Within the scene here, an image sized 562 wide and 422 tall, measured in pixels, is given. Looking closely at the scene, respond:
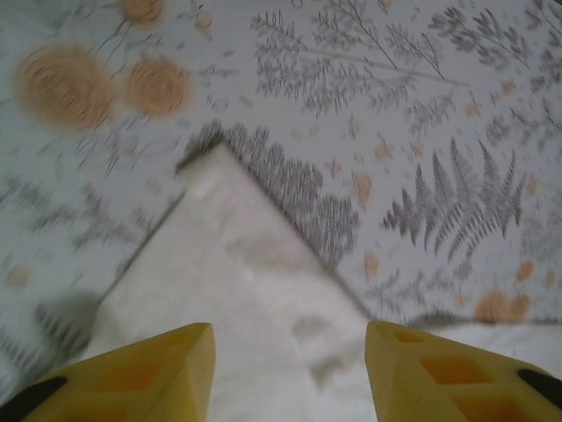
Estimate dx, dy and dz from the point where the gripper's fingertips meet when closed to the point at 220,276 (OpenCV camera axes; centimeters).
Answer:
(-4.0, 0.5, 11.6)

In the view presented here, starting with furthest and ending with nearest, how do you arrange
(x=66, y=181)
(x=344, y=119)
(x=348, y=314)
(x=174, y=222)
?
(x=348, y=314) > (x=344, y=119) > (x=174, y=222) > (x=66, y=181)

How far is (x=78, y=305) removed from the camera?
0.182 metres

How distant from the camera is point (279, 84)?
201mm

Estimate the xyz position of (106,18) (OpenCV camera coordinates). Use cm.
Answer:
(-8.5, -9.2, 16.2)

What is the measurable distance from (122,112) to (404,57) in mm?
181

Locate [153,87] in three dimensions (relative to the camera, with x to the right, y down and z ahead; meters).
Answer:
(-0.068, -0.064, 0.176)

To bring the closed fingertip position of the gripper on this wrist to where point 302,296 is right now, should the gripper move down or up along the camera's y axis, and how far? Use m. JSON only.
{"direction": "down", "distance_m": 0.024}

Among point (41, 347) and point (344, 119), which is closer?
point (41, 347)

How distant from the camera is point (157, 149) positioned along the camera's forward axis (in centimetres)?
18.2

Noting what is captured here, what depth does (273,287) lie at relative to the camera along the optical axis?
224 millimetres

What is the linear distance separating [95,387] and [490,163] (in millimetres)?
308

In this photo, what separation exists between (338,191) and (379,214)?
0.040m

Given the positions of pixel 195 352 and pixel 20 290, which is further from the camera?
pixel 20 290

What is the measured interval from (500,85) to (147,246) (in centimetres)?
28.5

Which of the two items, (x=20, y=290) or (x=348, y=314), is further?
(x=348, y=314)

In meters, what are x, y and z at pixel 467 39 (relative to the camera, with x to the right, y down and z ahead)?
(0.134, -0.126, 0.247)

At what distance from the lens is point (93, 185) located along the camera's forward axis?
17.4cm

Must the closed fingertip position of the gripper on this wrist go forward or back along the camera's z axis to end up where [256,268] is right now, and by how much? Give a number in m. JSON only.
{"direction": "forward", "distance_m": 0.124}

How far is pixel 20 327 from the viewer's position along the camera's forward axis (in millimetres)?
173

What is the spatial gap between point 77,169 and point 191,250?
72mm

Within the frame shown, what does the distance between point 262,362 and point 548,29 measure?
1.125ft

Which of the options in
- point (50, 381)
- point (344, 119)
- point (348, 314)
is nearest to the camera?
point (50, 381)

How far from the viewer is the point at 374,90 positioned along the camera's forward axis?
0.739 feet

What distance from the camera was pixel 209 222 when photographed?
20.0cm

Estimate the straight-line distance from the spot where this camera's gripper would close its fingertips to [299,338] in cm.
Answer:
15.7

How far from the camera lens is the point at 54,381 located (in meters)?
0.062
